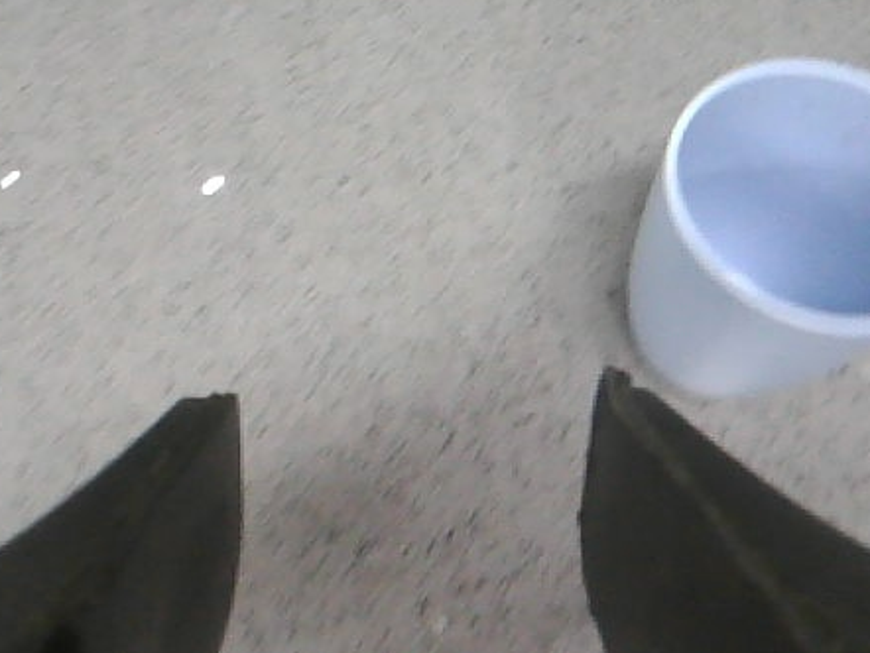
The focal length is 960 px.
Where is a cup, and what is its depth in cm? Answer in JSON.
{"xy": [815, 223], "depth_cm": 29.8}
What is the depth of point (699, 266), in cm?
23.4
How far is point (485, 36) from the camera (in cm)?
39.1
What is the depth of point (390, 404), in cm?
32.4
